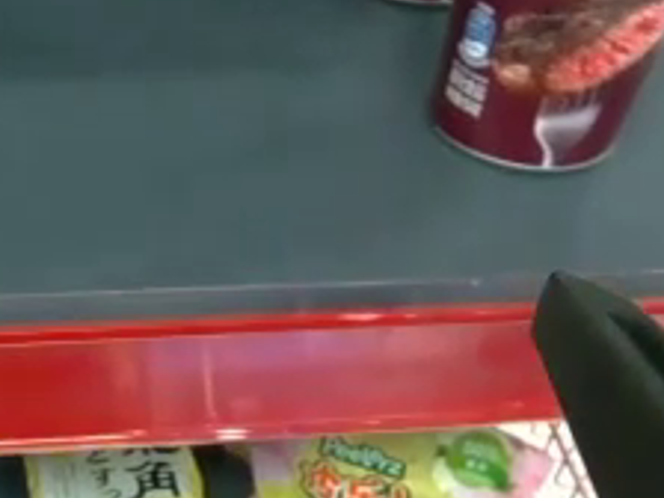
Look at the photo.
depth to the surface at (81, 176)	31.8 centimetres
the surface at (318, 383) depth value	28.9 centimetres
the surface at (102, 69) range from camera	37.4 centimetres
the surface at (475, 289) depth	30.6 centimetres
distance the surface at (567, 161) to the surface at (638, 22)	4.9 centimetres
